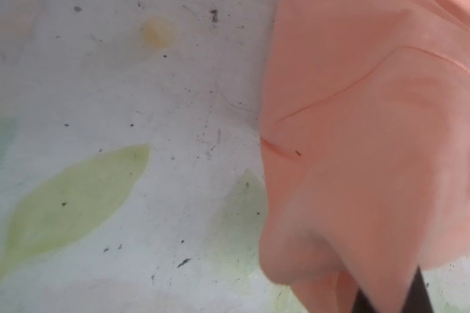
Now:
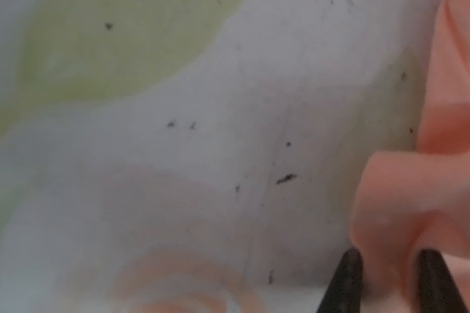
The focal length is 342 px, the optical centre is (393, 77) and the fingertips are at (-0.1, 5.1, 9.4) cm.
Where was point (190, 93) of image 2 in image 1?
[117, 228]
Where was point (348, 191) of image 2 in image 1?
[225, 259]
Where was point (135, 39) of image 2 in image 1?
[81, 207]
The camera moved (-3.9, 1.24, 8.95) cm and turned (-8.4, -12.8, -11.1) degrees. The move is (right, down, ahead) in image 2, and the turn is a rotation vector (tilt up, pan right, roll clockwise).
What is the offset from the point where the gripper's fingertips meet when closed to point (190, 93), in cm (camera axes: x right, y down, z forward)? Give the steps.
Match in image 1: (117, 228)
Lens distortion: small
Corrected for the turn = (117, 228) rotated by (8.4, 12.8, 11.1) degrees = (218, 117)
Disparity in x = 218 - 190 = 28 px
Pixels from centre = 218 - 393 = -175 px
Depth = (focal length × move right - pixels from centre × move ahead) / disparity = (342 × (-3.9) - (-175) × 8.95) / 28 = (-1333.8 - (-1566.25)) / 28 = 232.45 / 28 = 8.3 cm
Right of the camera = (x - centre x) × depth / focal length = (190 - 393) × 8.3 / 342 = -4.9 cm
Down from the camera = (y - centre y) × depth / focal length = (93 - 77) × 8.3 / 342 = 0.4 cm
From the fingertips = (right, down, depth) - fingertips = (-4.9, 0.4, 8.3) - (-0.1, 5.1, 9.4) = (-4.8, -4.7, -1.1) cm
If I closed now, would that point be between the fingertips? no
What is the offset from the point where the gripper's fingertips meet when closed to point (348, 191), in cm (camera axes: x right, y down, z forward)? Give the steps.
Match in image 1: (225, 259)
Lens distortion: small
Corrected for the turn = (225, 259) rotated by (8.4, 12.8, 11.1) degrees = (295, 164)
Disparity in x = 295 - 348 = -53 px
Pixels from centre = 295 - 393 = -98 px
Depth = (focal length × move right - pixels from centre × move ahead) / disparity = (342 × (-3.9) - (-98) × 8.95) / (-53) = (-1333.8 - (-877.1)) / (-53) = -456.7 / (-53) = 8.6 cm
Right of the camera ≈ -1.1 cm
Down from the camera ≈ 2.7 cm
From the fingertips = (right, down, depth) - fingertips = (-1.1, 2.7, 8.6) - (-0.1, 5.1, 9.4) = (-1.0, -2.4, -0.8) cm
If I closed now, would that point be between the fingertips? no
